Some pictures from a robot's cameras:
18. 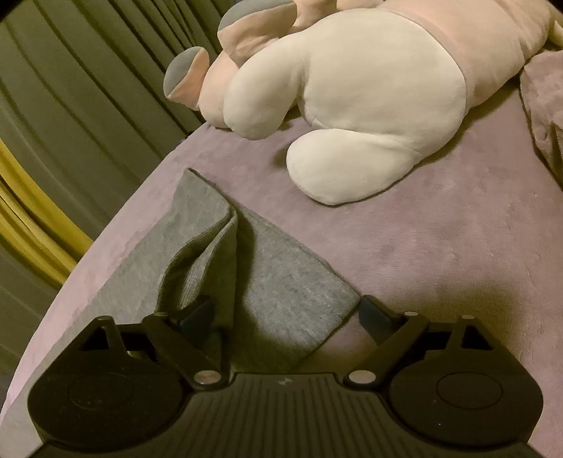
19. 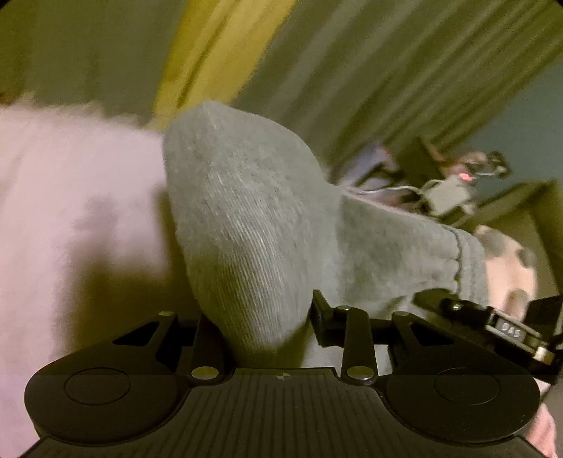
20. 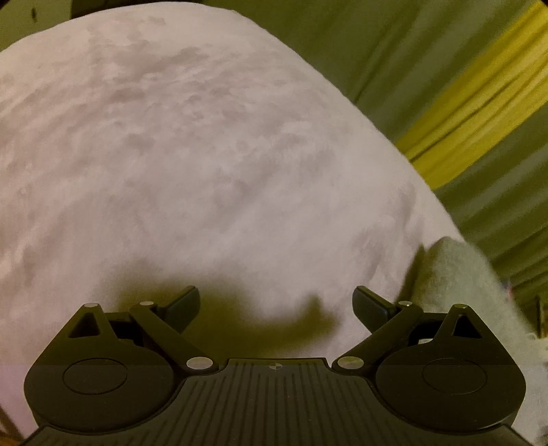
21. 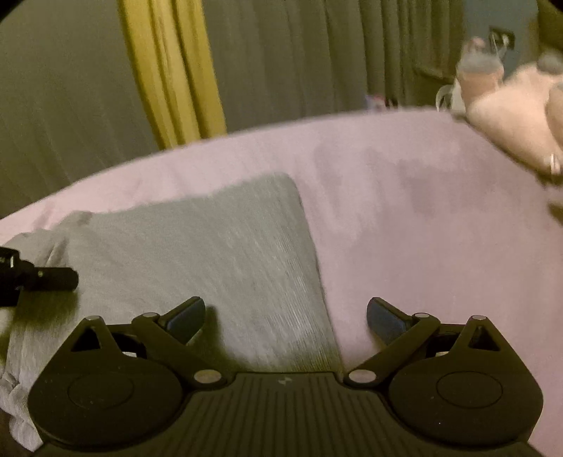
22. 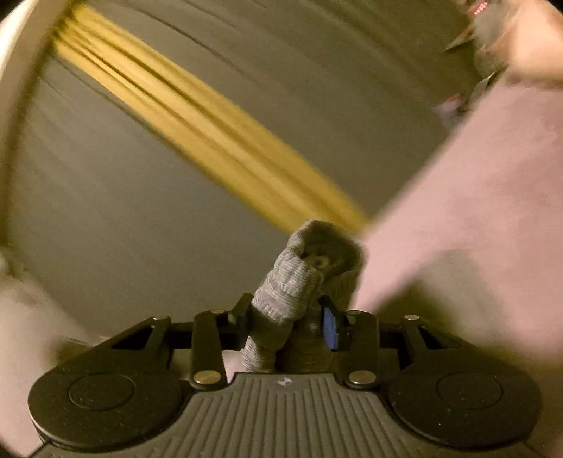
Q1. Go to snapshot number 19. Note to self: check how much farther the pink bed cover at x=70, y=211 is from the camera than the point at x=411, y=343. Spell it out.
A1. Twelve centimetres

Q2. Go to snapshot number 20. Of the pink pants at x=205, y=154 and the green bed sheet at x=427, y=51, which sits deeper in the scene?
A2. The green bed sheet

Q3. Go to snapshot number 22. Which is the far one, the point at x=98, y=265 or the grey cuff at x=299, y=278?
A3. The point at x=98, y=265

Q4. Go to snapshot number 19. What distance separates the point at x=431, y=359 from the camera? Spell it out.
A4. Six centimetres

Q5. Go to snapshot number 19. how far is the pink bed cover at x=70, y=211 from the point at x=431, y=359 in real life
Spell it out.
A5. Twenty-eight centimetres

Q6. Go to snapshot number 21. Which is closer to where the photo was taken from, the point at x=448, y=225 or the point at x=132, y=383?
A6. The point at x=132, y=383

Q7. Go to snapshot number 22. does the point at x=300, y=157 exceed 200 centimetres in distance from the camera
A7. No

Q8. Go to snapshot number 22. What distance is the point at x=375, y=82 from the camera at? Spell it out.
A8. One hundred twelve centimetres

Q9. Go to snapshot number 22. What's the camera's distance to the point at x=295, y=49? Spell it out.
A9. One hundred five centimetres

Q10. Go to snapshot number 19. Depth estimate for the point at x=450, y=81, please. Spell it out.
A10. One hundred nine centimetres

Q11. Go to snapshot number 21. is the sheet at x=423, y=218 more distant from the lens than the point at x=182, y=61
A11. No

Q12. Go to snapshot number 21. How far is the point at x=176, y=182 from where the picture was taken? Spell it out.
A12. Thirty-four centimetres

